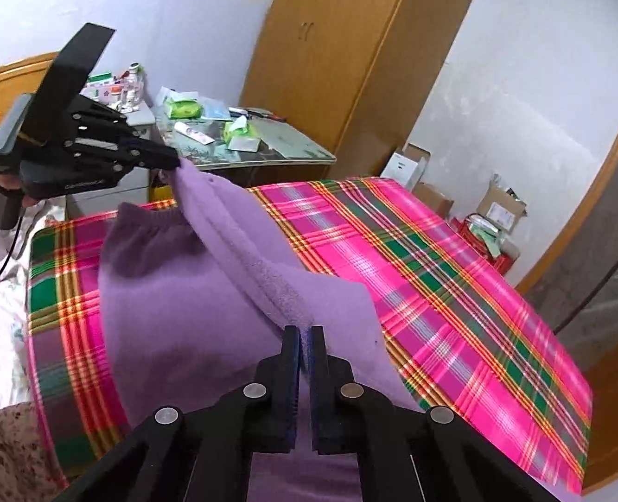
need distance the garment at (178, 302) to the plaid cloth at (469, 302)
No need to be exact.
43 centimetres
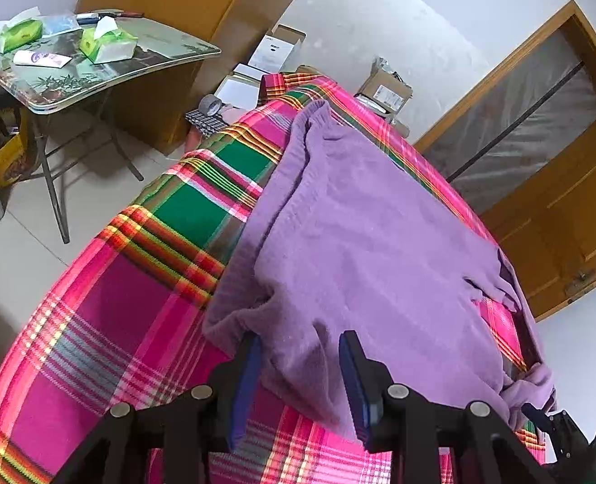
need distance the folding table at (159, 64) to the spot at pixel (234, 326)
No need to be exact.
63 centimetres
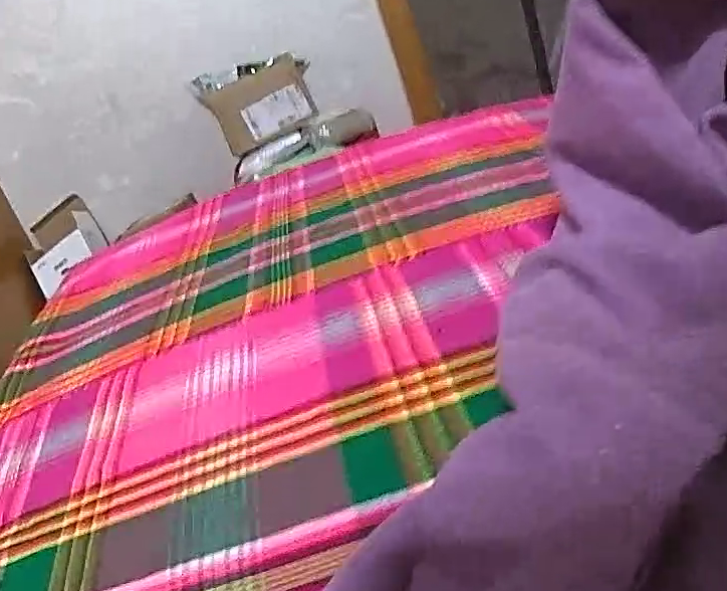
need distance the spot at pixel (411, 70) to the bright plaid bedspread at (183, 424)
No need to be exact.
126 centimetres
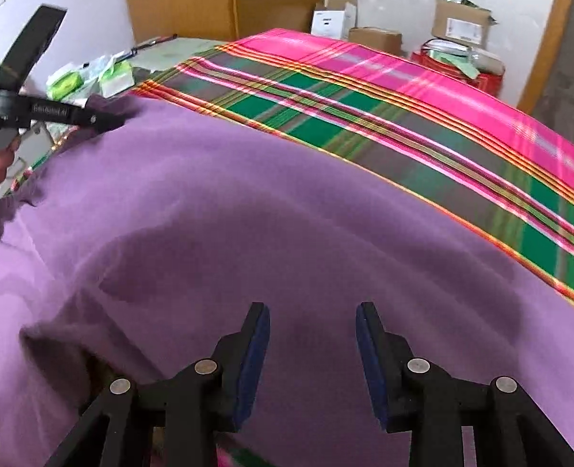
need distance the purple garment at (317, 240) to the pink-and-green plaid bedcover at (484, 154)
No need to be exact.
19 centimetres
